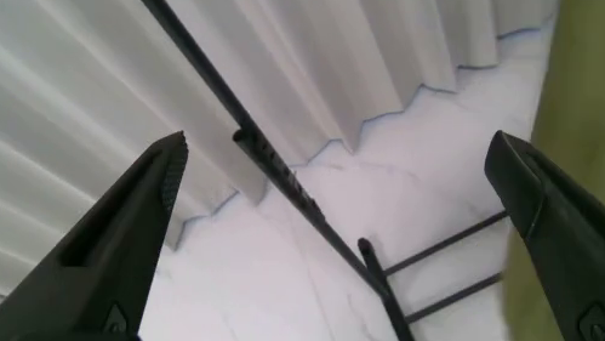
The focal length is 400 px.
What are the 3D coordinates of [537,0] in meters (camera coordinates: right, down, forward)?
(0.776, -0.560, 1.257)

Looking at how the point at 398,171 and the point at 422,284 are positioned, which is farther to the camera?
the point at 398,171

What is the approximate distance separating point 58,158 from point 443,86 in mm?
1257

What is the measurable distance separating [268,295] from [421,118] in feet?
2.577

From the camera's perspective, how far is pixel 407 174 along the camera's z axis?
4.161 feet

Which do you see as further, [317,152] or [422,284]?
[317,152]

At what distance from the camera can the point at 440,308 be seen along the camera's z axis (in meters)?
1.001

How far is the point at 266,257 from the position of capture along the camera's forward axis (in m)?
1.313

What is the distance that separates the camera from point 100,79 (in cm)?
104.8

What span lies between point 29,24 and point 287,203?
0.901 m

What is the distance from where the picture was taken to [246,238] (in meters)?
1.394

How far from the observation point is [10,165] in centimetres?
112.3

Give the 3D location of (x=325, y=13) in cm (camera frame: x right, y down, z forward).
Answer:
(6.8, -45.6, 112.6)

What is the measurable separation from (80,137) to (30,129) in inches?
4.90

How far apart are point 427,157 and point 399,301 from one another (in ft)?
1.546

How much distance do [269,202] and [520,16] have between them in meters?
1.081

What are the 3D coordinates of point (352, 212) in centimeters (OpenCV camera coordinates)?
(16.1, 13.7, 127.5)

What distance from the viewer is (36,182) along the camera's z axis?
118.9 centimetres

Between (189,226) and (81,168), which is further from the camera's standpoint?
(189,226)

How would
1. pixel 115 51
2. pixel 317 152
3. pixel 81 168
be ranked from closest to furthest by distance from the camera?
pixel 115 51, pixel 81 168, pixel 317 152

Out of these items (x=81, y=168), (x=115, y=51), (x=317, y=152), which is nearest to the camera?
(x=115, y=51)

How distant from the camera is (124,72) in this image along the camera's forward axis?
1.025 meters

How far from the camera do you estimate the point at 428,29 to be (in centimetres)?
120.6
